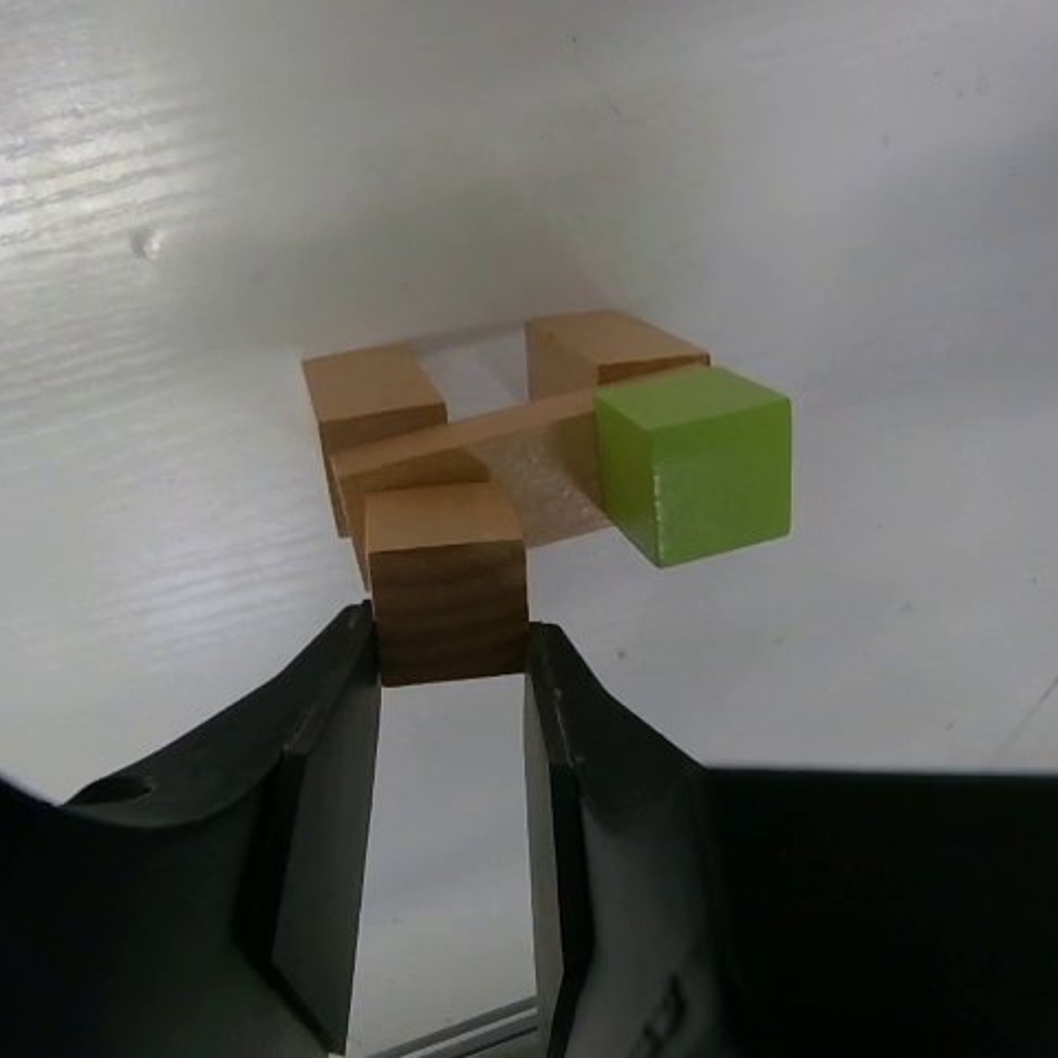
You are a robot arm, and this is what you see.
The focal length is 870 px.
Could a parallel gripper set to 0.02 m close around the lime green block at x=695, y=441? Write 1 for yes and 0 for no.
0
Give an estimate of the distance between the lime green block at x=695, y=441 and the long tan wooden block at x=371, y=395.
0.067 m
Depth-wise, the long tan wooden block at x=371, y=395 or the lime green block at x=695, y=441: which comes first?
The lime green block
